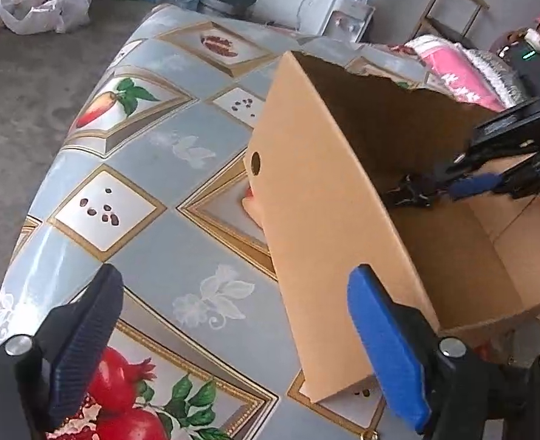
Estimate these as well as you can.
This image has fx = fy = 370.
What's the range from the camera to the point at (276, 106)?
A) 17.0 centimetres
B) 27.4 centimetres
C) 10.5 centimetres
B
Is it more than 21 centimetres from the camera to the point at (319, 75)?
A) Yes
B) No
A
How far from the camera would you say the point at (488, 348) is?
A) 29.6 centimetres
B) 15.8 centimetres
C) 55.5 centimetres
A
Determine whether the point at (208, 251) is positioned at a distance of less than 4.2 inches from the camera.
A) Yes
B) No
B
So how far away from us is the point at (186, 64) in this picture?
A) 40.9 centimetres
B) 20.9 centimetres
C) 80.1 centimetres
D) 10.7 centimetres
A
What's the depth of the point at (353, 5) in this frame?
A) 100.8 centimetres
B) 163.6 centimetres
B
